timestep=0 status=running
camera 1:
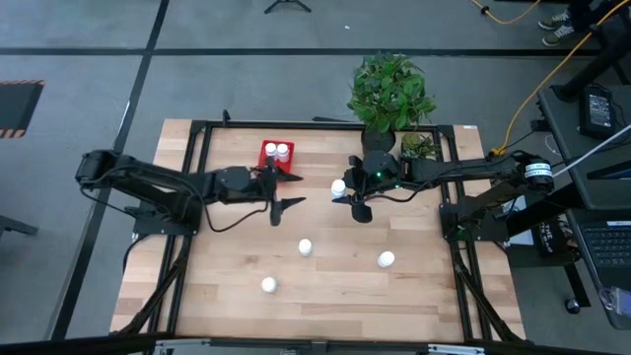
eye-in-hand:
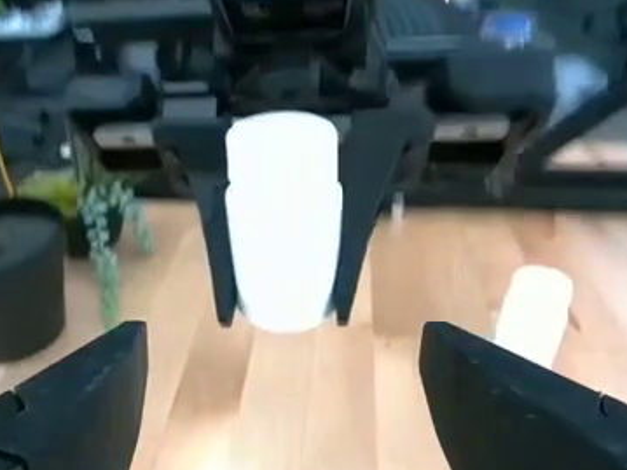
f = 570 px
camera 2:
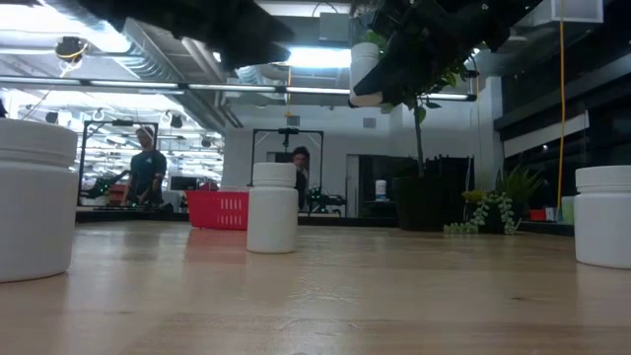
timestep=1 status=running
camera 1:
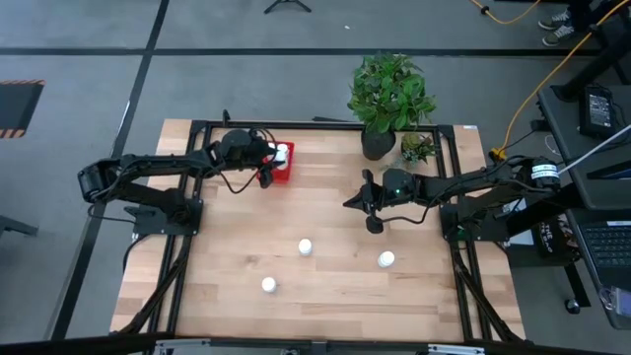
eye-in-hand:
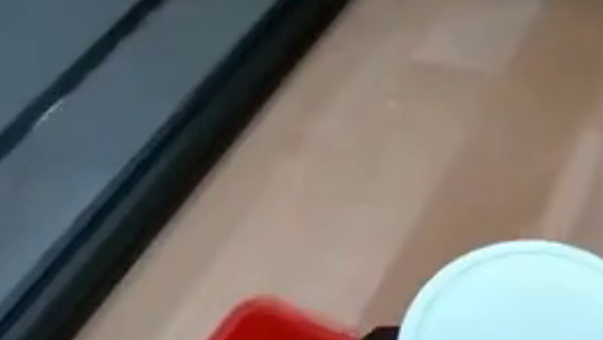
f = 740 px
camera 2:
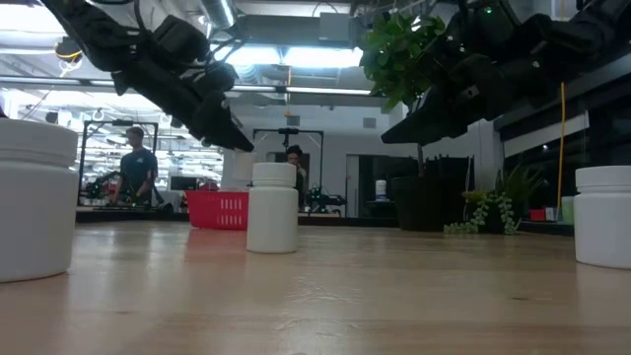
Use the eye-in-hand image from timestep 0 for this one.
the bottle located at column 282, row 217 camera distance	0.18 m.
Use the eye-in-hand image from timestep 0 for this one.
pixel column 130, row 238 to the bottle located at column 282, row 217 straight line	0.42 m.
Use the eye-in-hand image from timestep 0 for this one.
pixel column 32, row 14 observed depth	1.68 m.
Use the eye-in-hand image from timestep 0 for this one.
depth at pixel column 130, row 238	0.56 m.
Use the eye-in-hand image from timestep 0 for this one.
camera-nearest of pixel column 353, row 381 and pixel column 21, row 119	Pixel column 353, row 381.
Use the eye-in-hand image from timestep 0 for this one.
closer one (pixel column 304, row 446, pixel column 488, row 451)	Pixel column 488, row 451.
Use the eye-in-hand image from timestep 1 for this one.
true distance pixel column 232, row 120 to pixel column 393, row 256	0.11 m.
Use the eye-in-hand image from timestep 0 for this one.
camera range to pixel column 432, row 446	0.37 m.
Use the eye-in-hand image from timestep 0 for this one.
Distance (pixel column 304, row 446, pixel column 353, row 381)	0.07 m.
